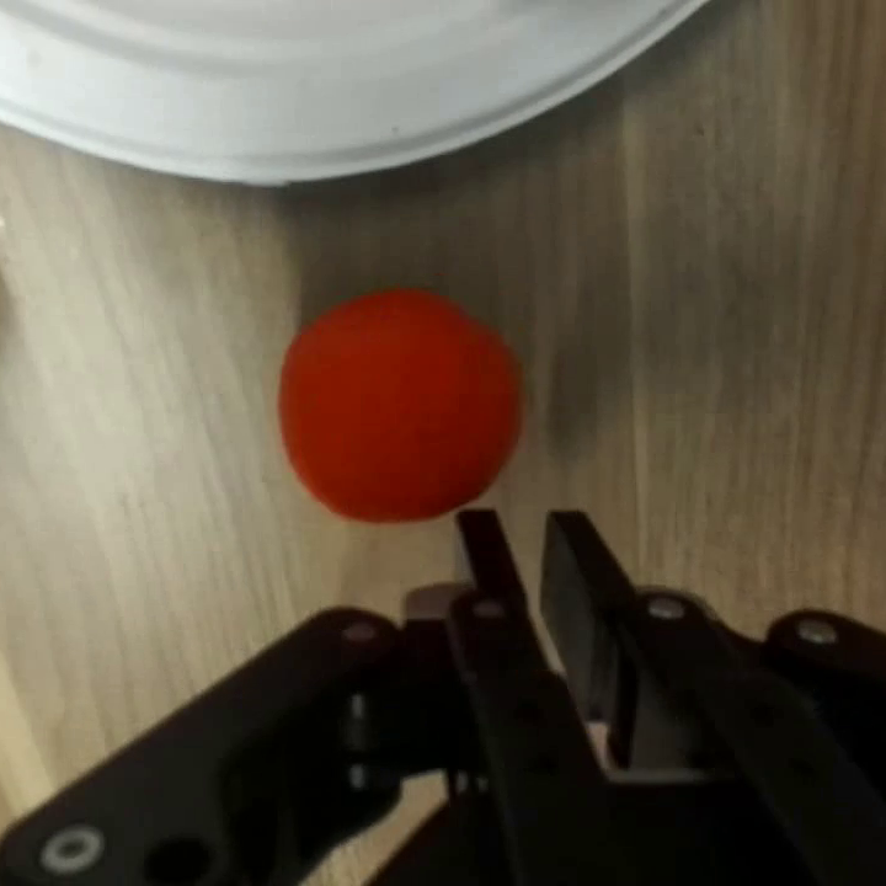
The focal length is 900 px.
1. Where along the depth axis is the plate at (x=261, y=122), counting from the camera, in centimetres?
Close to 15.0 centimetres.
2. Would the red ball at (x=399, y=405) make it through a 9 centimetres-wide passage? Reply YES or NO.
YES.
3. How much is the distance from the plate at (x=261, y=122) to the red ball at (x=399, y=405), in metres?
0.053 metres
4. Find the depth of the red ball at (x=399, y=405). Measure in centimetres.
About 14.5 centimetres from the camera.
